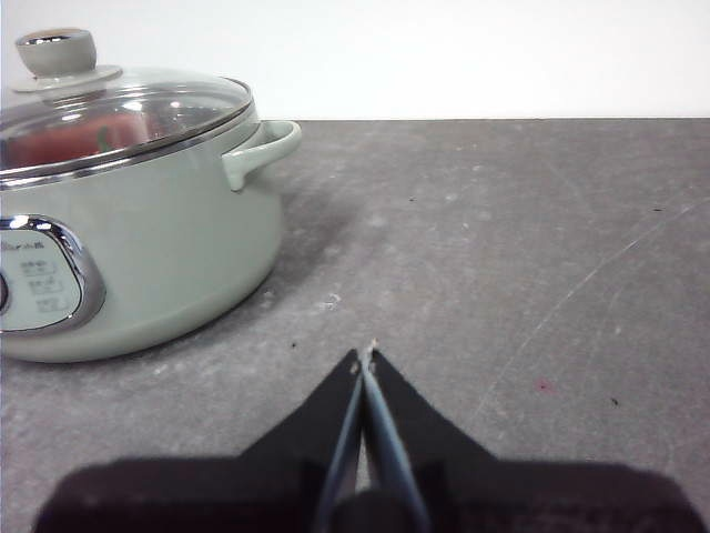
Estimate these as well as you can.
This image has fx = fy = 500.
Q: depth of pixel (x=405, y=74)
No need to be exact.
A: About 75 centimetres.
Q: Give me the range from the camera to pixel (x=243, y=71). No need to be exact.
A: About 82 centimetres.
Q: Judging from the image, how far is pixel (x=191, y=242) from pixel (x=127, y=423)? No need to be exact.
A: About 11 centimetres.
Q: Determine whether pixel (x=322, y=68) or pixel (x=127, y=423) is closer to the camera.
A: Pixel (x=127, y=423).
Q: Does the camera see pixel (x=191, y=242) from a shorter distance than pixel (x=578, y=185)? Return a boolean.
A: True
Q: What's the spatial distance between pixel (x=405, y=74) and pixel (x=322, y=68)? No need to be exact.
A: About 13 centimetres.
